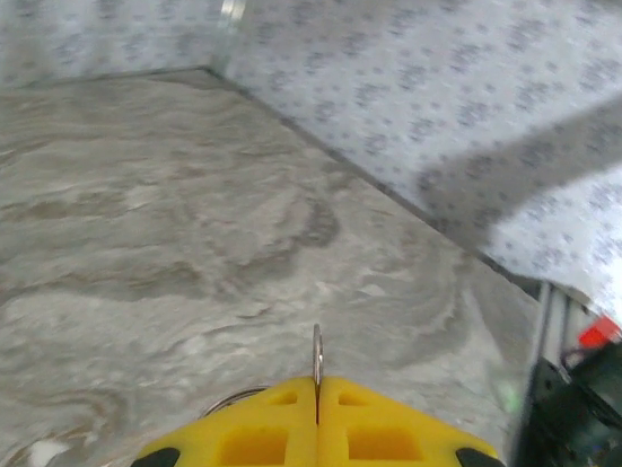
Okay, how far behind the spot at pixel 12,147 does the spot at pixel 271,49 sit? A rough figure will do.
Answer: Depth difference is 14 in.
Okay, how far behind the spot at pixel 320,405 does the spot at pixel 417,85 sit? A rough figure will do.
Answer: Depth difference is 26 in.
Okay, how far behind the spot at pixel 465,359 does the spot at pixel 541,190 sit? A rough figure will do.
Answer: Depth difference is 7 in.
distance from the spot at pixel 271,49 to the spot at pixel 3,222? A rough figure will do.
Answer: Estimated: 23 in.
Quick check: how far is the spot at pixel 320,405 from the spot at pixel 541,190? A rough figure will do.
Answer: I'd say 28 in.
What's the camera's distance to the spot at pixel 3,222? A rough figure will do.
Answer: It's roughly 16 in from the lens.
